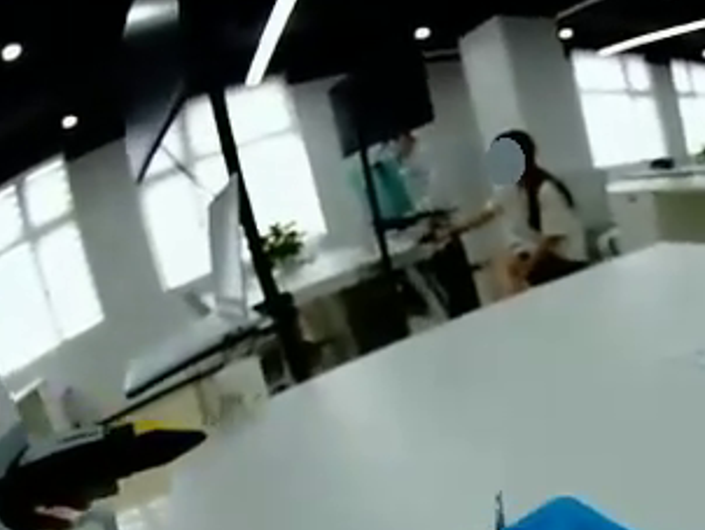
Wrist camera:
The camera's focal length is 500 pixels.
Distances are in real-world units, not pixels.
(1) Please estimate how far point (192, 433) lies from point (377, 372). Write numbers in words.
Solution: Four hundred sixty-nine millimetres
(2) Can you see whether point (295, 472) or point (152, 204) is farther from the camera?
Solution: Point (152, 204)
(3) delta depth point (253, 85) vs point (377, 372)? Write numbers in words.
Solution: Three thousand six hundred forty-four millimetres
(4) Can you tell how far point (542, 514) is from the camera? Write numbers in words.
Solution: Two hundred thirty-six millimetres
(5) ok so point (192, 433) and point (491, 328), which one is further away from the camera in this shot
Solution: Point (491, 328)
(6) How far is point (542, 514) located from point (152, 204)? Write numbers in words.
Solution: Four thousand four hundred nineteen millimetres
